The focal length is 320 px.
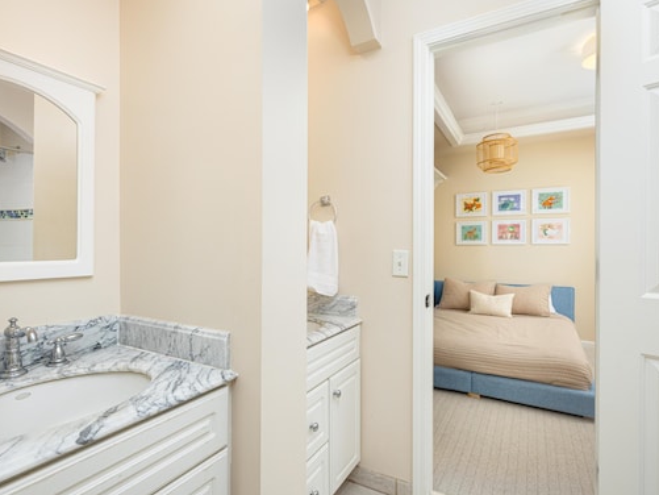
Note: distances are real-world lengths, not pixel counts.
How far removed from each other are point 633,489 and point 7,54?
2503 millimetres

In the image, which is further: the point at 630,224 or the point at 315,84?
the point at 315,84

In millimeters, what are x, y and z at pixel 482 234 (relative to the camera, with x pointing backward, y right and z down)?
(-4597, 2178, -177)

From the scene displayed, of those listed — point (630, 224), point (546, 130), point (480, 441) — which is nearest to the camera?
point (630, 224)

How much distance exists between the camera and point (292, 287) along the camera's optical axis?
1037mm

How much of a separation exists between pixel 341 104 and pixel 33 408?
69.9 inches

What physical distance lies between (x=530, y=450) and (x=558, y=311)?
98.9 inches

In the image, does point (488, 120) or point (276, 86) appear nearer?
point (276, 86)

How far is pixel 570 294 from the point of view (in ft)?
12.9

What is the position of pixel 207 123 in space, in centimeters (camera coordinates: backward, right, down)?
(-101, -38, -39)

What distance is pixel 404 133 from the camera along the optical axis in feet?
5.30

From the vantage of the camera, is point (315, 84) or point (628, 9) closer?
point (628, 9)

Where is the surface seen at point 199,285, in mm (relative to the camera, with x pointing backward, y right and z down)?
(-1029, -419, 121)

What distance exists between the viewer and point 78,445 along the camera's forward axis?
23.8 inches

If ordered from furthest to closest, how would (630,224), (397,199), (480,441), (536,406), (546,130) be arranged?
1. (546,130)
2. (536,406)
3. (480,441)
4. (397,199)
5. (630,224)

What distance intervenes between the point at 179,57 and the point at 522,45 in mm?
2541

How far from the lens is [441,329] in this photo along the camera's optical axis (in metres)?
3.18

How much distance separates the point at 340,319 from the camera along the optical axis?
5.58 ft

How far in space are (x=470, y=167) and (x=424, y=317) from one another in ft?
12.4

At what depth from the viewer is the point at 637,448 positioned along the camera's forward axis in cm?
111

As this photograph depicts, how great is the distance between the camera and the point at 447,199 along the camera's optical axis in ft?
15.8

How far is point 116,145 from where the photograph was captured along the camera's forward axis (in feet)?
4.12

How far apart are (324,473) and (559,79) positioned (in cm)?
366
